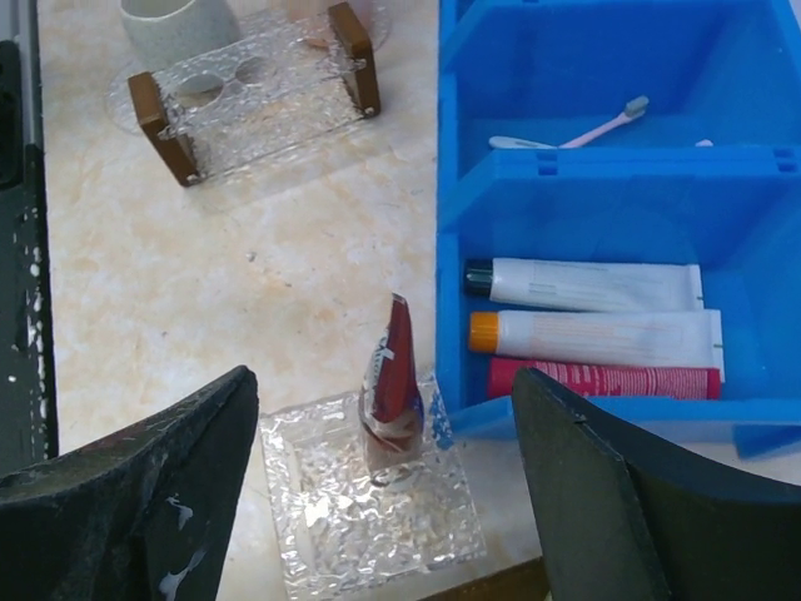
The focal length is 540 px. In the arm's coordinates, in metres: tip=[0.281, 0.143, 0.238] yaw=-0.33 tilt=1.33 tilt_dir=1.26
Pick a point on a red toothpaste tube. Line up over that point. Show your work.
Red toothpaste tube: pixel (595, 381)
Where the gripper would land: (398, 431)
Gap right in the picture ≈ 0.119 m
Gap up in the picture ≈ 0.062 m
Picture right, in the arm's axes = (cos(yaw), sin(yaw)) = (cos(-0.33), sin(-0.33)) = (0.946, -0.324)
Picture up, in the arm's axes = (-sin(yaw), cos(yaw)) = (0.324, 0.946)
Move = gap right × picture right + gap up × picture up = 0.119 × (0.946, -0.324) + 0.062 × (0.324, 0.946) = (0.133, 0.020) m
New position = tip + move = (0.281, 0.143) + (0.133, 0.020) = (0.414, 0.163) m
Distance to move = √(0.133² + 0.020²) = 0.134 m
Lined up already (within 0.02 m)? 0.134 ≥ 0.02, so no
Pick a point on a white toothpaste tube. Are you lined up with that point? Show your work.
White toothpaste tube: pixel (551, 284)
Where the gripper would land: (398, 431)
Gap right in the picture ≈ 0.099 m
Gap up in the picture ≈ 0.132 m
Picture right, in the arm's axes = (cos(yaw), sin(yaw)) = (cos(-0.33), sin(-0.33)) = (0.946, -0.324)
Picture up, in the arm's axes = (-sin(yaw), cos(yaw)) = (0.324, 0.946)
Move = gap right × picture right + gap up × picture up = 0.099 × (0.946, -0.324) + 0.132 × (0.324, 0.946) = (0.136, 0.093) m
New position = tip + move = (0.281, 0.143) + (0.136, 0.093) = (0.417, 0.236) m
Distance to move = √(0.136² + 0.093²) = 0.165 m
Lined up (within 0.02 m)? 0.165 ≥ 0.02, so no
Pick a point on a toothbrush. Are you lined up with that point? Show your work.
Toothbrush: pixel (635, 107)
Where the gripper would land: (398, 431)
Gap right in the picture ≈ 0.188 m
Gap up in the picture ≈ 0.295 m
Picture right, in the arm's axes = (cos(yaw), sin(yaw)) = (cos(-0.33), sin(-0.33)) = (0.946, -0.324)
Picture up, in the arm's axes = (-sin(yaw), cos(yaw)) = (0.324, 0.946)
Move = gap right × picture right + gap up × picture up = 0.188 × (0.946, -0.324) + 0.295 × (0.324, 0.946) = (0.273, 0.218) m
New position = tip + move = (0.281, 0.143) + (0.273, 0.218) = (0.554, 0.361) m
Distance to move = √(0.273² + 0.218²) = 0.349 m
Lined up (within 0.02 m)? 0.349 ≥ 0.02, so no
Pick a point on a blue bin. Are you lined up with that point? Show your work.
Blue bin: pixel (547, 61)
Where the gripper would land: (398, 431)
Gap right in the picture ≈ 0.110 m
Gap up in the picture ≈ 0.308 m
Picture right, in the arm's axes = (cos(yaw), sin(yaw)) = (cos(-0.33), sin(-0.33)) = (0.946, -0.324)
Picture up, in the arm's axes = (-sin(yaw), cos(yaw)) = (0.324, 0.946)
Move = gap right × picture right + gap up × picture up = 0.110 × (0.946, -0.324) + 0.308 × (0.324, 0.946) = (0.204, 0.256) m
New position = tip + move = (0.281, 0.143) + (0.204, 0.256) = (0.485, 0.399) m
Distance to move = √(0.204² + 0.256²) = 0.327 m
Lined up (within 0.02 m)? 0.327 ≥ 0.02, so no
